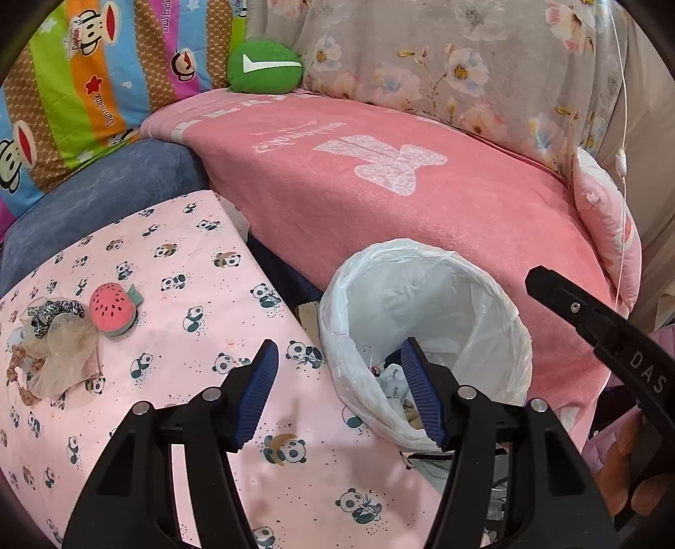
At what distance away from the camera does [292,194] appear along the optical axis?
45.0 centimetres

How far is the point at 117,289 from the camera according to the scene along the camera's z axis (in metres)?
0.220

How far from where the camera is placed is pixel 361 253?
0.305m

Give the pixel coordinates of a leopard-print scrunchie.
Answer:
[49,313]

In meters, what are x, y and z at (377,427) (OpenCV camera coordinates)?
(0.032, 0.124, 0.184)

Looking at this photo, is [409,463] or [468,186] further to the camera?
[468,186]

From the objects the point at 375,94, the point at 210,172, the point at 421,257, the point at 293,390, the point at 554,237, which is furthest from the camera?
the point at 375,94

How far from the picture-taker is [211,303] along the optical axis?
0.263 meters

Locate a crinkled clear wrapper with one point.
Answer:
[70,355]

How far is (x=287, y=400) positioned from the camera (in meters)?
0.205

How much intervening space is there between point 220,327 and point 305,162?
31.6cm

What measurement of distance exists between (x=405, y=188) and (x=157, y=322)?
0.399m

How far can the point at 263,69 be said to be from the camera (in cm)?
84.9

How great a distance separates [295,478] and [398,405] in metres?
0.213

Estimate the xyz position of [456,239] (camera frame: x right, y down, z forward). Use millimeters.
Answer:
(165, -48, 335)

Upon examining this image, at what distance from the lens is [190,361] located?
0.213m

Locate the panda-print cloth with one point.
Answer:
[177,270]

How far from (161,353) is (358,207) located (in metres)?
0.332

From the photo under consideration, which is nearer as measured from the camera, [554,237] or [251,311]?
[251,311]

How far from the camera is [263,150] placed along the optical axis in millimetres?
457

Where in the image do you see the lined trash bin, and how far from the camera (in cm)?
(426, 321), 41.6 cm
